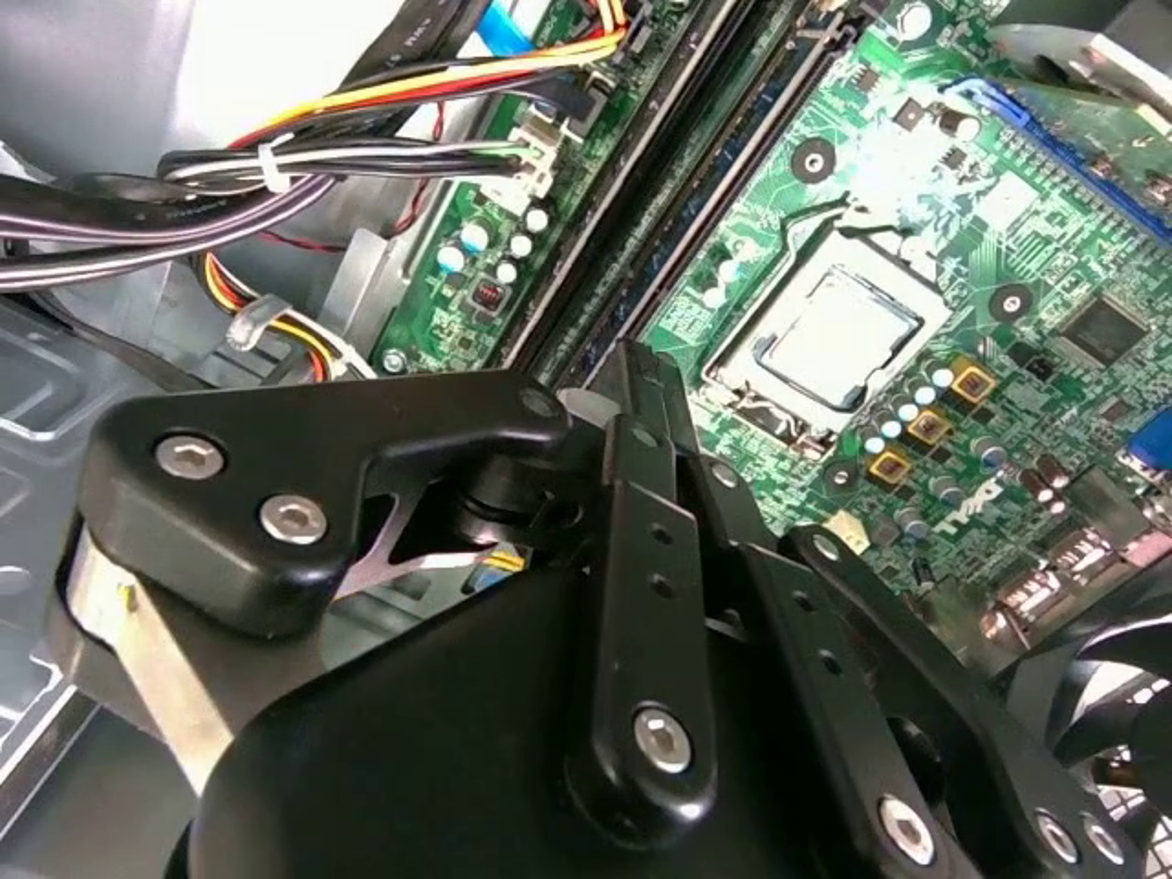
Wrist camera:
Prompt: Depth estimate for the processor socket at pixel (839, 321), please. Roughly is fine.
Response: About 0.21 m.

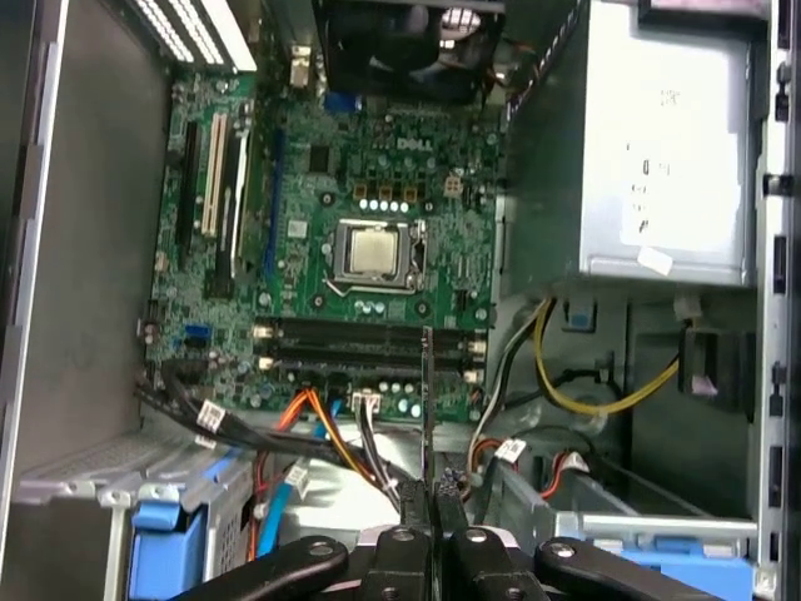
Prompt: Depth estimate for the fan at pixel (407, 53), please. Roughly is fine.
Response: About 0.27 m.

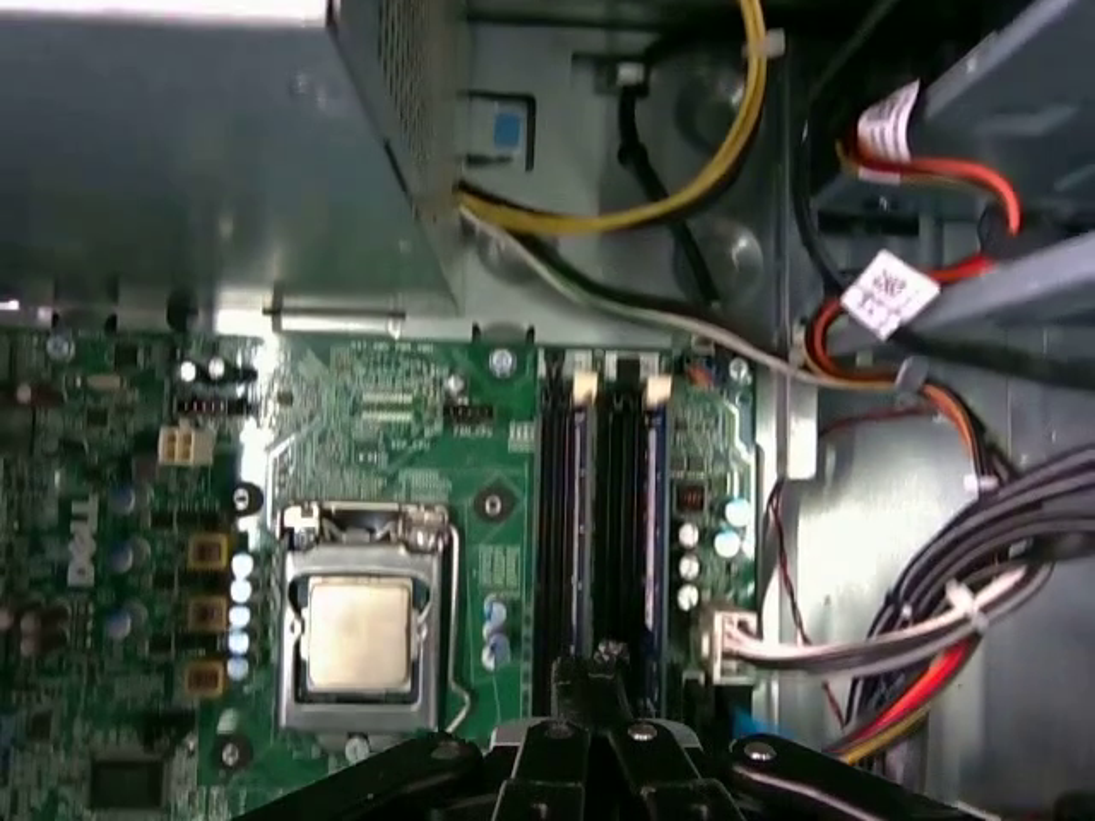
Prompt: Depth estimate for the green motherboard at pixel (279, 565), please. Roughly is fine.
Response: About 0.20 m.

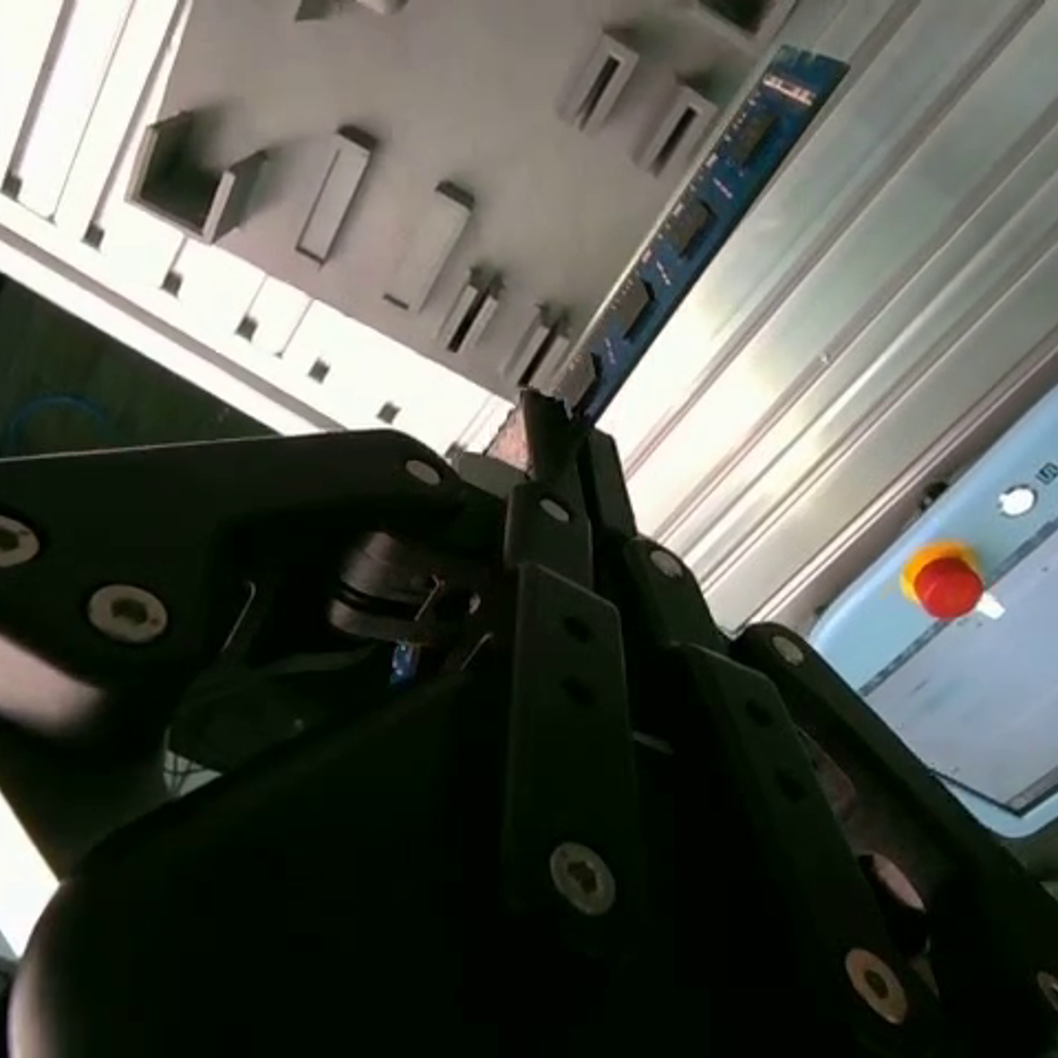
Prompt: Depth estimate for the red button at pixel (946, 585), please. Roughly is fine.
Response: About 0.41 m.

